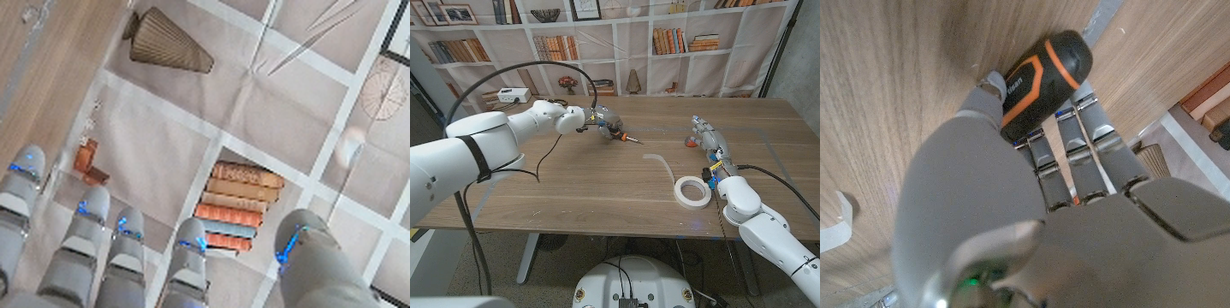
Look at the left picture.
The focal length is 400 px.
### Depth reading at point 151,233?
Its depth is about 590 millimeters.

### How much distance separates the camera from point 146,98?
I'd estimate 599 millimeters.

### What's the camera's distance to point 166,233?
The camera is 593 millimeters from point 166,233.

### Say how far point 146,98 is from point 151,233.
It's about 184 millimeters.

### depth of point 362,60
It's 654 millimeters away.

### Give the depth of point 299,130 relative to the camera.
About 634 millimeters.

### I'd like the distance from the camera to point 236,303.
Its depth is about 608 millimeters.

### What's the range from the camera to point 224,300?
Estimated at 605 millimeters.

